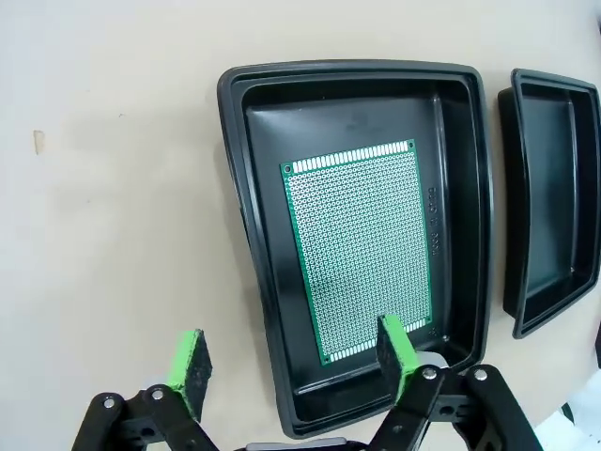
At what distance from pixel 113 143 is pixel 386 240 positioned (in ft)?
0.493

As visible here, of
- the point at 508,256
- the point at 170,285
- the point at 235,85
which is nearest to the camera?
the point at 235,85

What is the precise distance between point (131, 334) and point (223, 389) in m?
0.060

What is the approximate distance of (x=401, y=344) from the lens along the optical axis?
117 mm

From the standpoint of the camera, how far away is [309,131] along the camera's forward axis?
0.530ft

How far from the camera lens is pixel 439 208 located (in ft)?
0.624

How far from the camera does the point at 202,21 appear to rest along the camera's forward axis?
0.460 feet

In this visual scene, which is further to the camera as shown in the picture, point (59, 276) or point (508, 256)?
point (508, 256)

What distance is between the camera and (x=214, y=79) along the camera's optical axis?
5.82 inches

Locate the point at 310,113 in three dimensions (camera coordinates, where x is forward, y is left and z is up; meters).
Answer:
(0.159, -0.005, 0.057)

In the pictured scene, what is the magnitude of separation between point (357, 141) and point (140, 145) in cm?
10.7

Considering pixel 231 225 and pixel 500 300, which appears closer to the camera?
pixel 231 225

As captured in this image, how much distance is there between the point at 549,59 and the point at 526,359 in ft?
0.898

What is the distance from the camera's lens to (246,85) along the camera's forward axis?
4.86 inches

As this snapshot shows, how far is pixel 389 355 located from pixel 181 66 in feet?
0.514

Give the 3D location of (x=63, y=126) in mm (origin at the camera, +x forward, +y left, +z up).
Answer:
(131, 114, 50)

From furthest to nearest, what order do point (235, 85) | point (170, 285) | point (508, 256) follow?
point (508, 256) > point (170, 285) > point (235, 85)

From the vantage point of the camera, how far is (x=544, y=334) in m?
0.258

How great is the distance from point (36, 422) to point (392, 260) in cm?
25.3

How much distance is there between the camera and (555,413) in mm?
494

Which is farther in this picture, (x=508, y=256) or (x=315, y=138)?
(x=508, y=256)

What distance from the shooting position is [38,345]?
0.142 meters

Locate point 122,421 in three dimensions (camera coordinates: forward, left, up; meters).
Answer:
(0.090, 0.059, -0.064)
